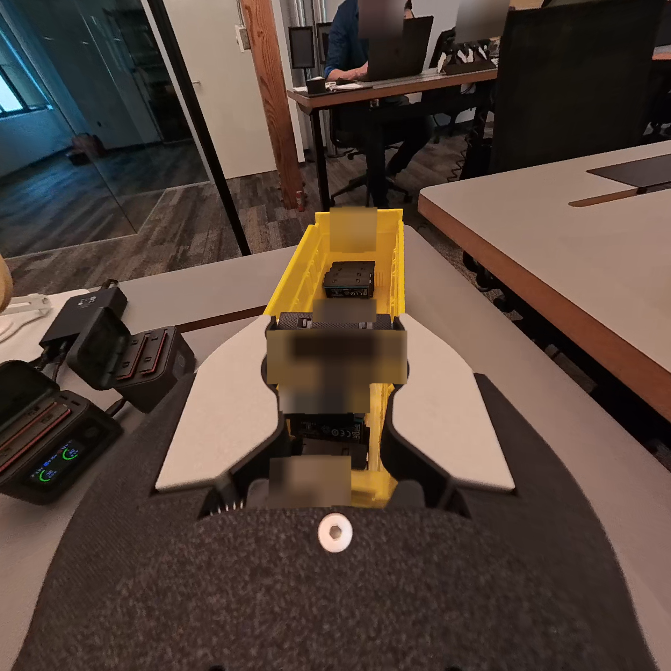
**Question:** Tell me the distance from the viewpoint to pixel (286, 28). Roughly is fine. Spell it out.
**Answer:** ten feet

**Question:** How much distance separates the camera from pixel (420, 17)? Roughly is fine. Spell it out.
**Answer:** four feet

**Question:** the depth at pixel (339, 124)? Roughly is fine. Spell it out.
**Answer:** four feet

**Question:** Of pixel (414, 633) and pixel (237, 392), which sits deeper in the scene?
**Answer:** pixel (237, 392)

